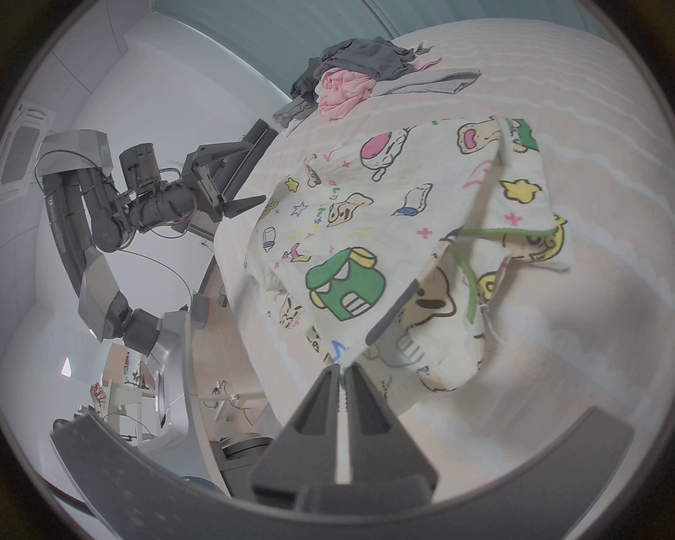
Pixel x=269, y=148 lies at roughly 770 millimetres from the camera.
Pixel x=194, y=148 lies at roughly 1544 millimetres from the camera.
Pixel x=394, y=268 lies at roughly 92 millimetres from the camera.
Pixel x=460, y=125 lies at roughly 84 millimetres from the camera.
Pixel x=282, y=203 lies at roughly 235 millimetres from the camera.
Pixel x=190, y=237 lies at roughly 1987 millimetres from the camera.
